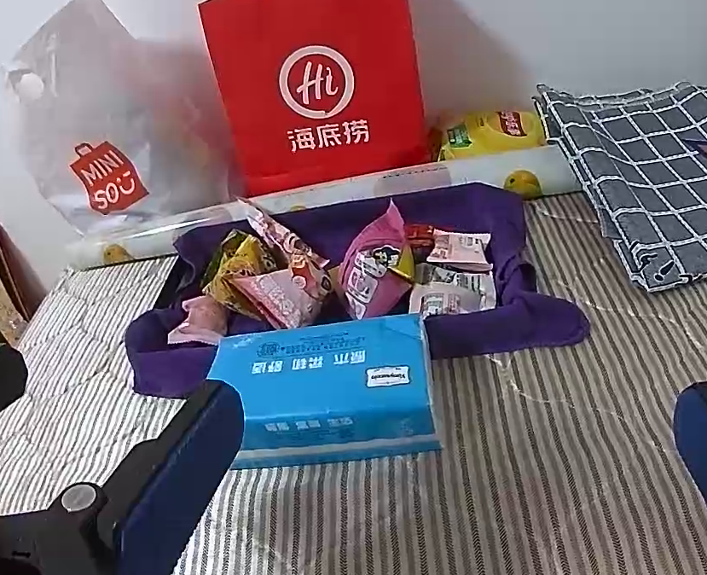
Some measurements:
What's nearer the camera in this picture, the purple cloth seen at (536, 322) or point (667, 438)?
point (667, 438)
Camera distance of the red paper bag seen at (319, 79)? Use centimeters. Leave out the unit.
53.5
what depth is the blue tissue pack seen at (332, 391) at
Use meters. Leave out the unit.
0.321
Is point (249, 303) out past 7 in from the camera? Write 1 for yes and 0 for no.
1
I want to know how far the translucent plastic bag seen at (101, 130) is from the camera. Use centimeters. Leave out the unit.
53.4
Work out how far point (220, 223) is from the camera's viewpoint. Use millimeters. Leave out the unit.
574
